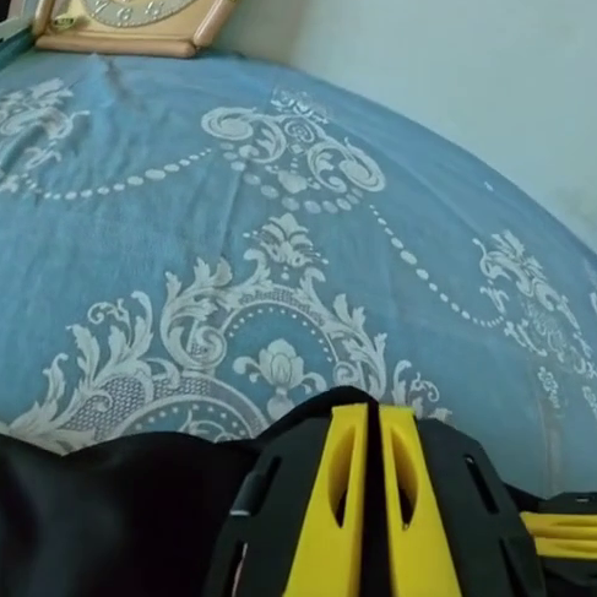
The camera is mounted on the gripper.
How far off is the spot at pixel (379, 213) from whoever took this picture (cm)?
That's 48.8cm.

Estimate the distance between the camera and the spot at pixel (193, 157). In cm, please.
Somewhere near 43.6cm.

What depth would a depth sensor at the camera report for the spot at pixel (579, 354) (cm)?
Maybe 49.9cm.

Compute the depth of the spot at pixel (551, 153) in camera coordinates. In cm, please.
Around 80.5cm.

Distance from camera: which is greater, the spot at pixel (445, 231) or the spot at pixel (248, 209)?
It's the spot at pixel (445, 231).

